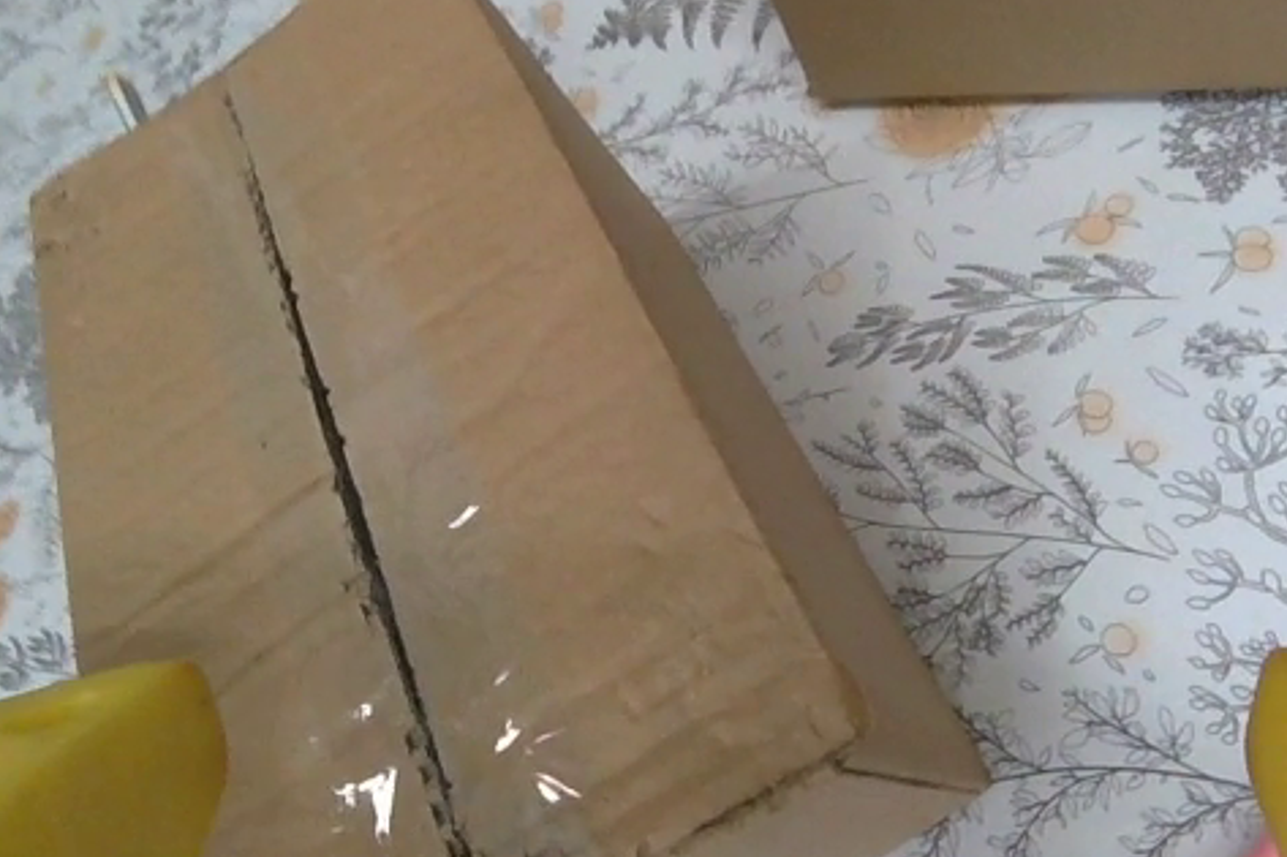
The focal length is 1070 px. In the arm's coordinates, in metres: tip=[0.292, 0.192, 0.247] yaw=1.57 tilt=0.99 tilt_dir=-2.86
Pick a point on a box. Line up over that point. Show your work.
Box: at (428, 452)
Where the gripper would land: (1073, 815)
Offset right in the picture ≈ -0.090 m
Offset up in the picture ≈ 0.061 m
Picture right, in the arm's axes = (cos(yaw), sin(yaw)) = (cos(1.57), sin(1.57)) = (0.001, 1.000)
Picture up, in the arm's axes = (-sin(yaw), cos(yaw)) = (-1.000, 0.001)
Move = offset right × picture right + offset up × picture up = -0.090 × (0.001, 1.000) + 0.061 × (-1.000, 0.001) = (-0.061, -0.090) m
Goal = tip + move = (0.292, 0.192) + (-0.061, -0.090) = (0.231, 0.102) m
Distance to move = √((-0.061)² + (-0.090)²) = 0.109 m
Lined up already (within 0.02 m)? 0.109 ≥ 0.02, so no
